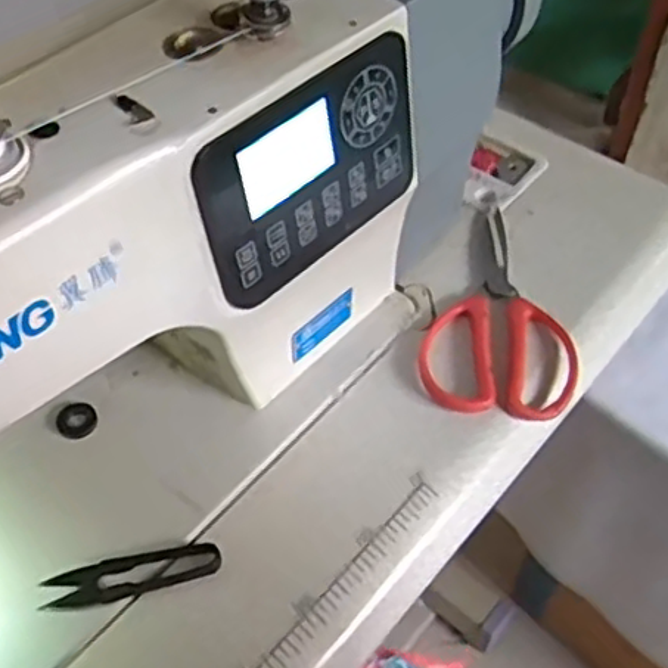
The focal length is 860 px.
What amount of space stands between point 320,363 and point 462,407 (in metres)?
0.101

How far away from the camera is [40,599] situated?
0.476 metres

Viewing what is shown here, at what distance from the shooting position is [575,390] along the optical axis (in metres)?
0.576

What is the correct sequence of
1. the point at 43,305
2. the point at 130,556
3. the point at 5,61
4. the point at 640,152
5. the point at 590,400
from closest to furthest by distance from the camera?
the point at 43,305 < the point at 5,61 < the point at 130,556 < the point at 590,400 < the point at 640,152

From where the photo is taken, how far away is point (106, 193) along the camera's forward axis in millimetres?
367

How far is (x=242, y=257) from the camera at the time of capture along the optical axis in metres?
0.438

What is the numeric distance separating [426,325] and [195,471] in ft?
0.626

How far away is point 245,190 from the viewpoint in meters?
0.419

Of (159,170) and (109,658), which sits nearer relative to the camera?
(159,170)

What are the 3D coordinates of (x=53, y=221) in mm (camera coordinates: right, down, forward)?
(-116, -47, 355)

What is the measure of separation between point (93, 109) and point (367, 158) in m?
0.159

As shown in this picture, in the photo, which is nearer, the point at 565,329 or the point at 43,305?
the point at 43,305

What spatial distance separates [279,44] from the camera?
426mm

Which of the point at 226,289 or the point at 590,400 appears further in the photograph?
the point at 590,400

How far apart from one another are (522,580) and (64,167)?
99.7 centimetres

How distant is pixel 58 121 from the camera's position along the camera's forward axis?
38.4cm

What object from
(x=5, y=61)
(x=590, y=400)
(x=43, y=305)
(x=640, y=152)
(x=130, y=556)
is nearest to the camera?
(x=43, y=305)

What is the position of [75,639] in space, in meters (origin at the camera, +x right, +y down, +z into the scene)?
(-0.139, 0.165, 0.467)

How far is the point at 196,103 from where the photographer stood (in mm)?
392

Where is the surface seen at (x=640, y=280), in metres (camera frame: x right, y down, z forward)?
(0.236, -0.041, 0.656)

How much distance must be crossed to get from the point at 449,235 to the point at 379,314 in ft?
0.297

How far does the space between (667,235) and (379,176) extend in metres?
0.290

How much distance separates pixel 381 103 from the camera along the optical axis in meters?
0.465
